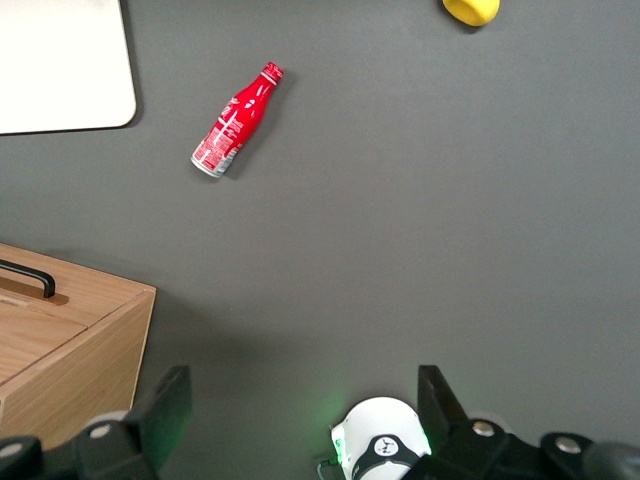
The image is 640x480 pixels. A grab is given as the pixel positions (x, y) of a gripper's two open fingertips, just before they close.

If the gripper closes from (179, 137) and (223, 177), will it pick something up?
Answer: No

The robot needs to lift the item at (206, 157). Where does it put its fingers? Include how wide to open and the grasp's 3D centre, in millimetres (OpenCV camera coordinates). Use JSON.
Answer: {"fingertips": [[222, 105], [260, 134]], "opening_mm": 71, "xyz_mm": [-126, -184, 588]}

